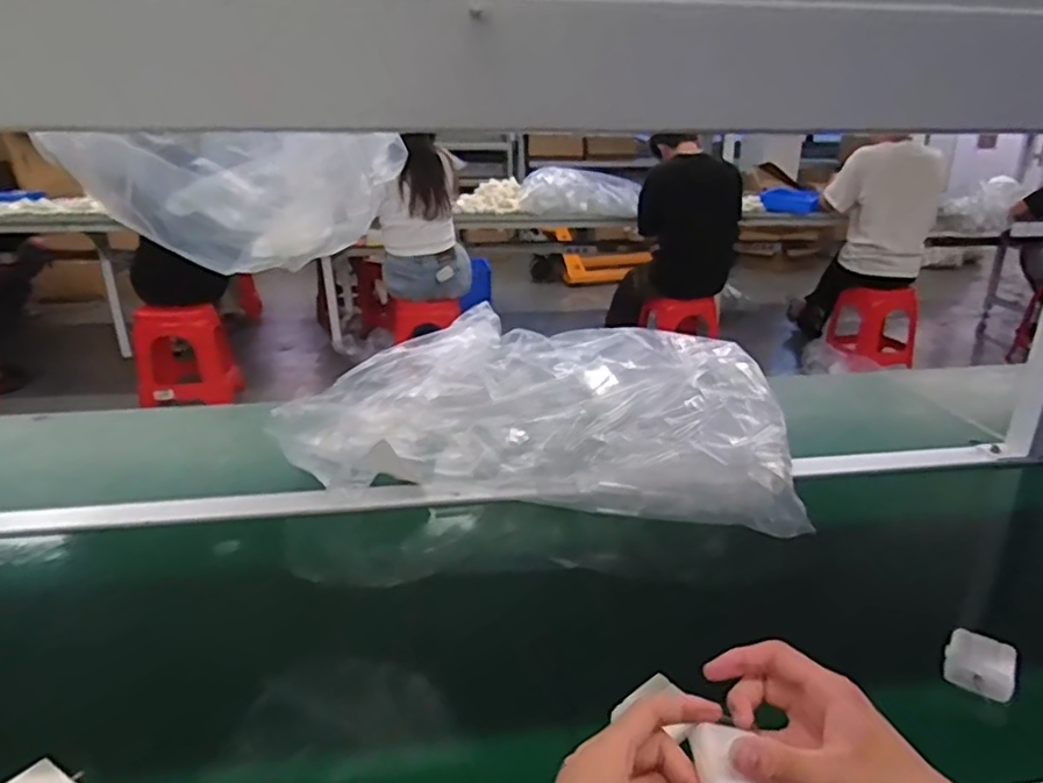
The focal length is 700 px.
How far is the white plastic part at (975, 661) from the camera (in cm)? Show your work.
Endpoints: (944, 652), (1016, 678)
Actual size ≈ 5.7 cm
Apparent size = √((1016 - 944)² + (678 - 652)²) = 77 px
Depth = focal length · actual size / apparent size = 700 · 5.7 / 77 = 51.8 cm
